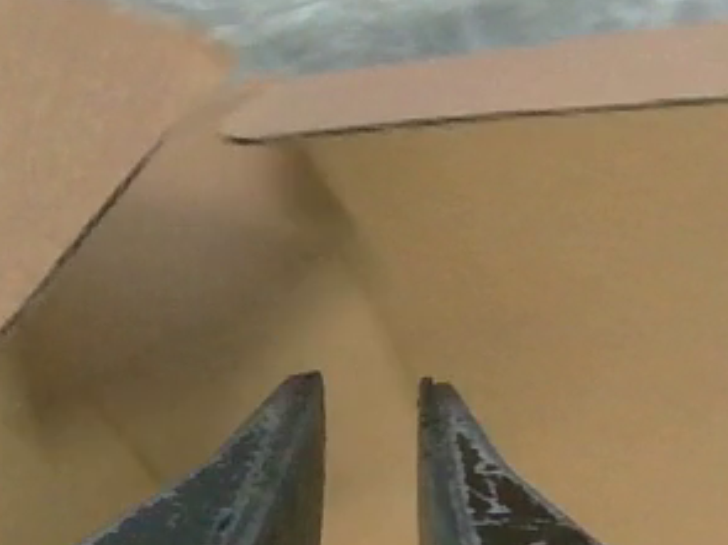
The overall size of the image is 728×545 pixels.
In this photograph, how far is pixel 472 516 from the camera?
93mm

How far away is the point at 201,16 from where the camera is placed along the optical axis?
0.442 meters

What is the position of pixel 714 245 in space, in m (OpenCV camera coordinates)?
(0.068, -0.005, 0.203)

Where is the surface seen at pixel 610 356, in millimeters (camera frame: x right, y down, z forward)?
(54, 18, 231)

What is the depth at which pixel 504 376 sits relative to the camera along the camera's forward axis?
0.799 feet

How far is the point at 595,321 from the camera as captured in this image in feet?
0.736

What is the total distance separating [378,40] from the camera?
1.541 ft

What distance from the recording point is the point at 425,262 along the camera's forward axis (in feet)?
0.729

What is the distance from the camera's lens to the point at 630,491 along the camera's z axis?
0.266 metres

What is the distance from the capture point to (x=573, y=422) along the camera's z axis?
9.88 inches

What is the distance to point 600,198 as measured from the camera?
0.199 m
